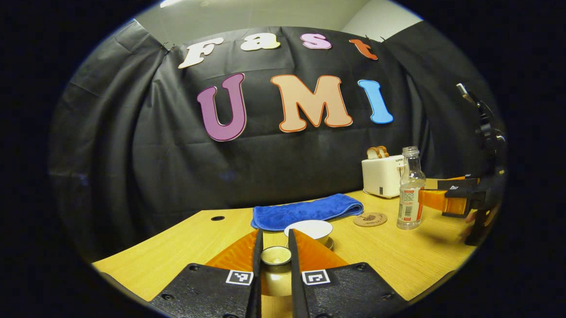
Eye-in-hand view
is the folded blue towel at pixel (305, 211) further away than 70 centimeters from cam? No
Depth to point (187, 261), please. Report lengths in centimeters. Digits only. 19.5
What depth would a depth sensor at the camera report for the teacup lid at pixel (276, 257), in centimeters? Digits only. 9.9
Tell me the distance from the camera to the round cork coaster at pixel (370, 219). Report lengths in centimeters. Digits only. 31.4
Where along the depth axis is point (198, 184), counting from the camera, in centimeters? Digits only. 62.1
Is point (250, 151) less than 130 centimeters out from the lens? Yes
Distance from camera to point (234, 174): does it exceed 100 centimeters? No
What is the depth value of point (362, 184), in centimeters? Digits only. 66.9
